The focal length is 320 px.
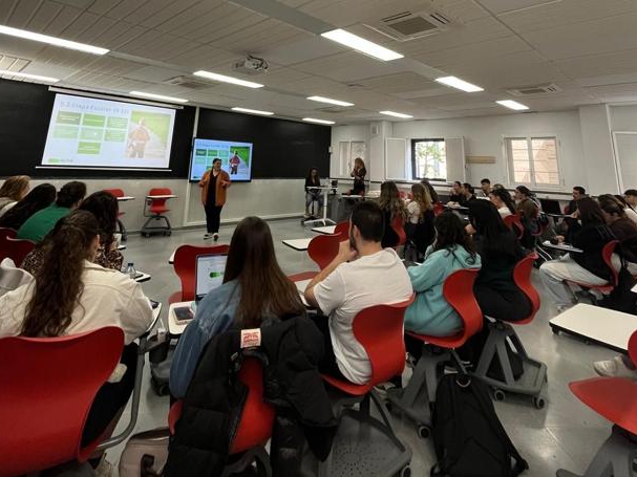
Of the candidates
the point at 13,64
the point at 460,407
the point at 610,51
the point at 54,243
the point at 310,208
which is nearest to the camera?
the point at 54,243

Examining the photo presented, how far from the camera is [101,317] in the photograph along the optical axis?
1286 millimetres

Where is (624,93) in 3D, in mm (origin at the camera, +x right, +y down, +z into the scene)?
(5415, -2560, 5691)

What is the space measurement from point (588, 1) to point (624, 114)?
543cm

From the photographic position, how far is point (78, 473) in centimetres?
120

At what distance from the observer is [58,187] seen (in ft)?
20.5

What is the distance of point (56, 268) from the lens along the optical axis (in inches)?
49.2

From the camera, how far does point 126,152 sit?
696cm

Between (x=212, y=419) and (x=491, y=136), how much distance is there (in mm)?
9206

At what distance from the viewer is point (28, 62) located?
15.7 feet

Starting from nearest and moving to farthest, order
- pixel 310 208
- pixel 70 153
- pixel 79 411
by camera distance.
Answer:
pixel 79 411 → pixel 70 153 → pixel 310 208

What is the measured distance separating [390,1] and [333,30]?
848 millimetres

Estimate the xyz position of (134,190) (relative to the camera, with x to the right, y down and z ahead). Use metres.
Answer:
(-4.15, -1.09, 7.23)

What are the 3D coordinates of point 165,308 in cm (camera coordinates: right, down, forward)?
(-164, 75, 342)

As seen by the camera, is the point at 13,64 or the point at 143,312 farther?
the point at 13,64

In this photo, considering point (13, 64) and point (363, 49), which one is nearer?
point (363, 49)

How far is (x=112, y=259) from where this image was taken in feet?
6.76

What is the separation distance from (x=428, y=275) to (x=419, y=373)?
26.1 inches

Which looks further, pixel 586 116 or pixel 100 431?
pixel 586 116

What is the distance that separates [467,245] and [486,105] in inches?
246

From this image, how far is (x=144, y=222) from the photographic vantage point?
750 cm

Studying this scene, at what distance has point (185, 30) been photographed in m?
3.56

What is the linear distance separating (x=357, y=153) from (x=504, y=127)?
4.23 m
